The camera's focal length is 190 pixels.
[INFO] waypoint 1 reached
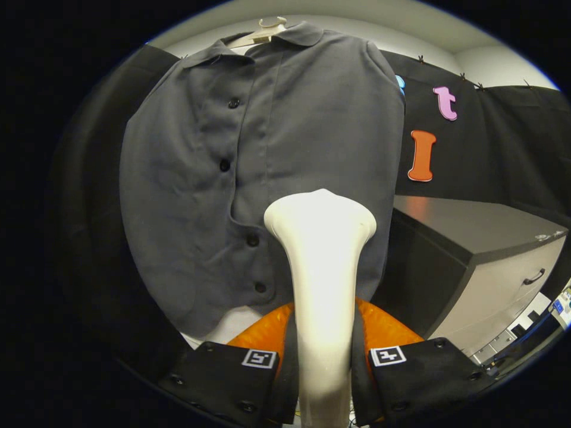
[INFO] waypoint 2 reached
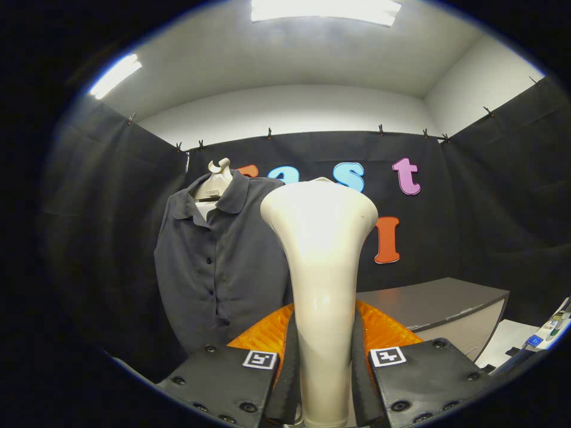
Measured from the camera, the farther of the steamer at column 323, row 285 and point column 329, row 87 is point column 329, row 87.
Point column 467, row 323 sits 9.0 in from the camera.
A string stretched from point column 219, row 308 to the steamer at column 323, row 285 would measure 19.0 in.
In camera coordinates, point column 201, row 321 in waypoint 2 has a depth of 18.1 in.
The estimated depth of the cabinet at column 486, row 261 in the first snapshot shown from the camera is 5.4 in.
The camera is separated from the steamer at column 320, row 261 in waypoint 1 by 4.4 in.
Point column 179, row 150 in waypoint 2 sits 57.0 in from the camera.
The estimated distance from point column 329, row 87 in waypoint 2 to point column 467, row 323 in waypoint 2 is 115.6 in.
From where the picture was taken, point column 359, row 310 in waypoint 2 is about 4.3 in away.
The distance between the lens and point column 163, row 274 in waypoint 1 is 11.2 in.
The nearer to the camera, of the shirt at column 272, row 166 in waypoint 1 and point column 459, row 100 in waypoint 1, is the shirt at column 272, row 166 in waypoint 1.
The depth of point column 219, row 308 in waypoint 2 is 18.1 in.
